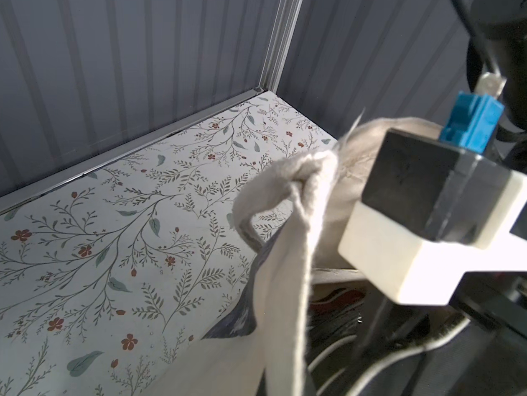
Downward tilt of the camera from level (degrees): 47
